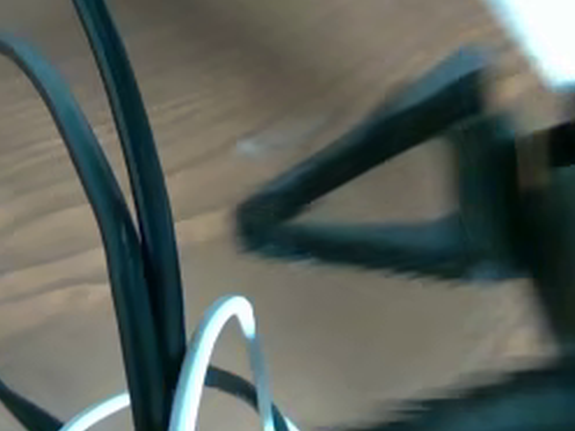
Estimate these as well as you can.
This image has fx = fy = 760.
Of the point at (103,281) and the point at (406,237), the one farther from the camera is the point at (103,281).
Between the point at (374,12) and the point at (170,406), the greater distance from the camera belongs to the point at (374,12).
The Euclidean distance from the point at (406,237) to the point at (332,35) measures 36.6 cm.
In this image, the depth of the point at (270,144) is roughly 49.5 cm.
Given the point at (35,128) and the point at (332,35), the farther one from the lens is the point at (332,35).
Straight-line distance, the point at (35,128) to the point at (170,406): 33.0 cm.
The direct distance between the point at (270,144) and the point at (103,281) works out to 15.4 cm.
